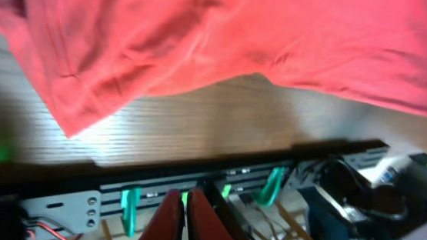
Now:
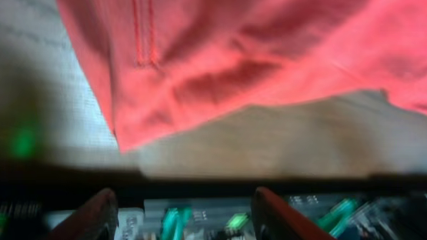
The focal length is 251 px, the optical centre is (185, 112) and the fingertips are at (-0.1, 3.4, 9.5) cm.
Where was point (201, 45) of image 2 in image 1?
[99, 60]
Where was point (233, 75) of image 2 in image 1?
[129, 75]
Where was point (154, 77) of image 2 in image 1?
[75, 82]
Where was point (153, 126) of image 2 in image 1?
[85, 116]
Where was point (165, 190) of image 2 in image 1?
[116, 176]
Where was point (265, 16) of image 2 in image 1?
[140, 37]
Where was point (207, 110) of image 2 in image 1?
[117, 101]
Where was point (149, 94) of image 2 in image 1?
[76, 94]
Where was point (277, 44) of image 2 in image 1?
[150, 53]
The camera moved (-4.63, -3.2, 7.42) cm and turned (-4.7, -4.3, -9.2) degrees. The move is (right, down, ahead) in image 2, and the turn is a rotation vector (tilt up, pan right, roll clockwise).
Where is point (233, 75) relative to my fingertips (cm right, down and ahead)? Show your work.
In image 1: (129, 75)
Lens distortion: small
Without the rotation = (129, 75) rotated by (4.7, 4.3, 9.2) degrees = (156, 47)
Parallax in x = 156 - 233 = -77 px
Pixels from centre = 156 - 185 = -29 px
Depth = (focal length · move right - pixels from centre · move ahead) / parallax = (251 · (-4.63) - (-29) · 7.42) / (-77) = (-1162.13 - (-215.18)) / (-77) = -946.95 / (-77) = 12.3 cm
Right of the camera = (x - centre x) · depth / focal length = (233 - 185) · 12.3 / 251 = 2.4 cm
Down from the camera = (y - centre y) · depth / focal length = (75 - 112) · 12.3 / 251 = -1.8 cm
From the fingertips = (right, down, depth) - fingertips = (2.4, -1.8, 12.3) - (-0.1, 3.4, 9.5) = (2.5, -5.2, 2.8) cm
Between the fingers? no
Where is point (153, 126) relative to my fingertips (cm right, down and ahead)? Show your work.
In image 1: (85, 116)
Lens distortion: small
Without the rotation = (85, 116) rotated by (4.7, 4.3, 9.2) degrees = (108, 81)
Parallax in x = 108 - 153 = -45 px
Pixels from centre = 108 - 185 = -77 px
Depth = (focal length · move right - pixels from centre · move ahead) / parallax = (251 · (-4.63) - (-77) · 7.42) / (-45) = (-1162.13 - (-571.34)) / (-45) = -590.79 / (-45) = 13.1 cm
Right of the camera = (x - centre x) · depth / focal length = (153 - 185) · 13.1 / 251 = -1.7 cm
Down from the camera = (y - centre y) · depth / focal length = (126 - 112) · 13.1 / 251 = 0.7 cm
From the fingertips = (right, down, depth) - fingertips = (-1.7, 0.7, 13.1) - (-0.1, 3.4, 9.5) = (-1.6, -2.7, 3.6) cm
Between the fingers? no
